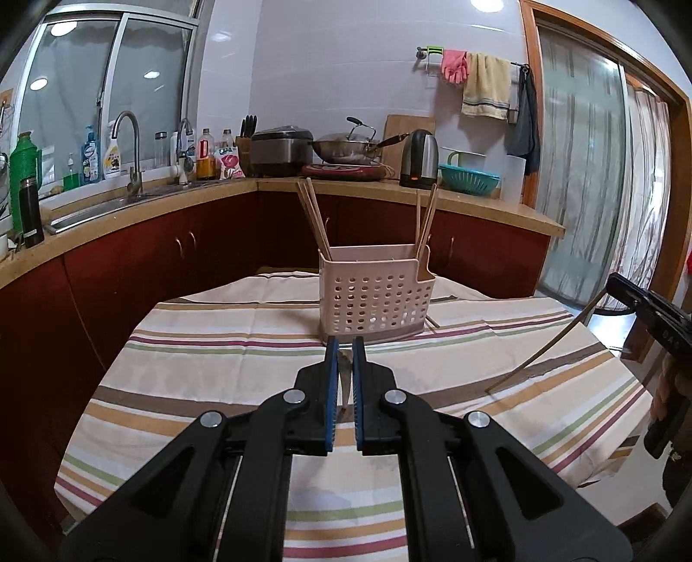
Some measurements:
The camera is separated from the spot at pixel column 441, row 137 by 114 centimeters.
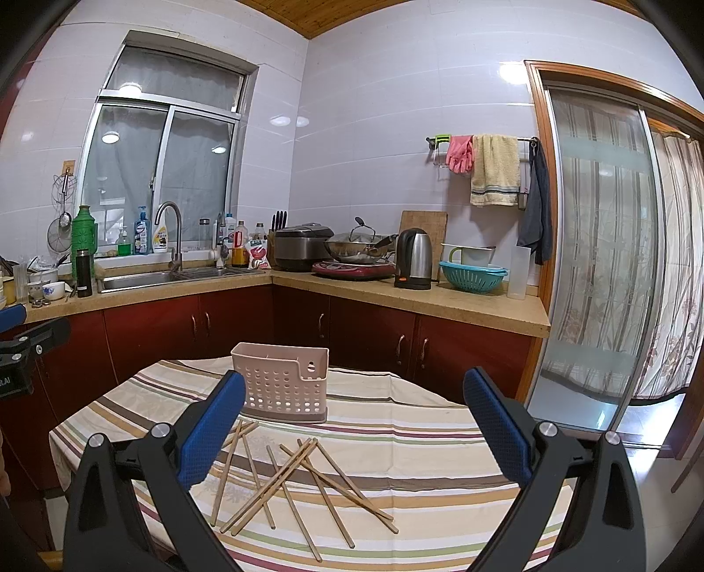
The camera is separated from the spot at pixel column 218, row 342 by 102 centimeters.
